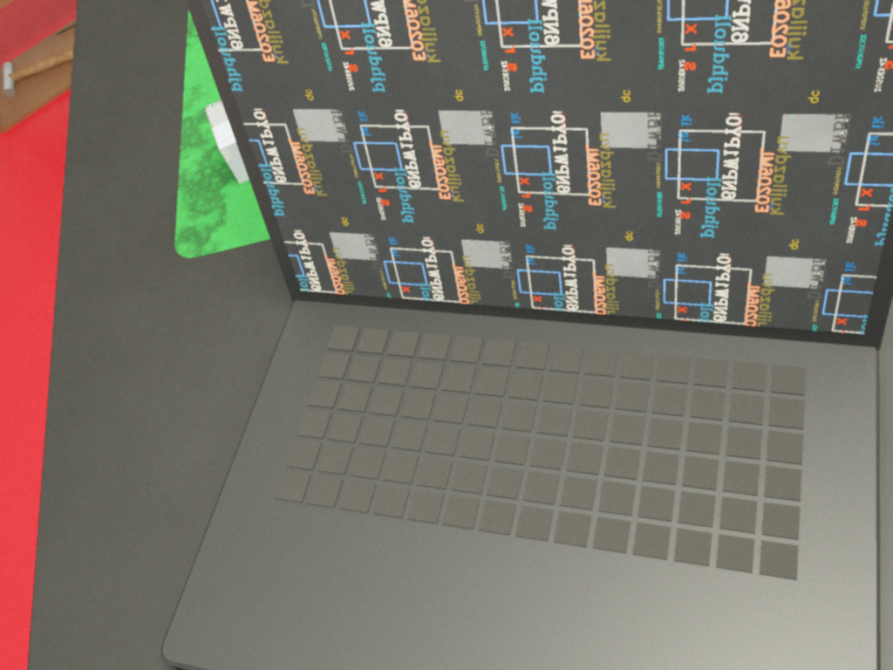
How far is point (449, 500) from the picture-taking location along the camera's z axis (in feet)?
1.52

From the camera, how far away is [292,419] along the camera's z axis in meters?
0.51

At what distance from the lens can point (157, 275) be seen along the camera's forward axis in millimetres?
614

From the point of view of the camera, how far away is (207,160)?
0.67m

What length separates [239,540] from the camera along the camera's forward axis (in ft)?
1.57

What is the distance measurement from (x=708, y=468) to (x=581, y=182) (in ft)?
0.50

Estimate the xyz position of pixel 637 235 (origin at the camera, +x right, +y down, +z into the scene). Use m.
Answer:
(0.095, -0.049, 0.453)

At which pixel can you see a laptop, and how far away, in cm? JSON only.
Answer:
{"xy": [557, 337], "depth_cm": 50.4}

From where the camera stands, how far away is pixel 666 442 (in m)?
0.46

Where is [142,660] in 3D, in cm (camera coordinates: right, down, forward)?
(-15.6, 16.8, 46.7)

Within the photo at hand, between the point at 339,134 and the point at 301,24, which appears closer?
the point at 301,24

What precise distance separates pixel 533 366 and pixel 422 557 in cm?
11.9

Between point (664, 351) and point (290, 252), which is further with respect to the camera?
point (290, 252)

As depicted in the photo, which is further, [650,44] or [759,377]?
[759,377]

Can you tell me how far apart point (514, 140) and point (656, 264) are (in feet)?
0.32

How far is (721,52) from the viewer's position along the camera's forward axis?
0.38 metres

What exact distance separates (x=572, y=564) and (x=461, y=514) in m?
0.06

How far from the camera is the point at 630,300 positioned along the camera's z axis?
19.04 inches
